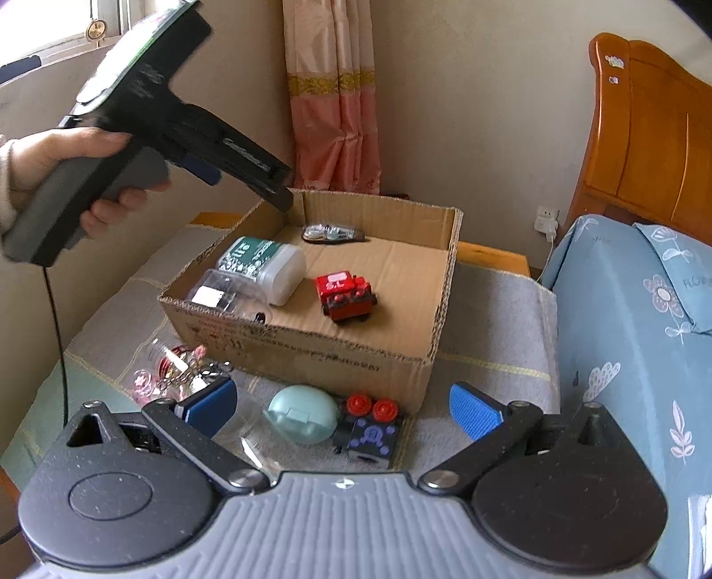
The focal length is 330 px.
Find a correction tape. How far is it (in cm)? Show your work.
Position in the image: (332, 234)
Edge pixels: (302, 233), (364, 235)
Apparent size = √((364 - 302)² + (235 - 233)²) = 62 px
Actual size ≈ 8.4 cm
Depth = focal length · actual size / apparent size = 330 · 8.4 / 62 = 44.7 cm
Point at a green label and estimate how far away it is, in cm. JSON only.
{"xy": [259, 263], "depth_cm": 33.2}
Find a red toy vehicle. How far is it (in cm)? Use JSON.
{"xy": [347, 296], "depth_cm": 31.6}
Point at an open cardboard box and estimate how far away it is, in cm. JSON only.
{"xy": [312, 350], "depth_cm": 24.4}
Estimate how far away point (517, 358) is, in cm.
30.9
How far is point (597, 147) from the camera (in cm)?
65.8
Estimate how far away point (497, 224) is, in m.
1.14
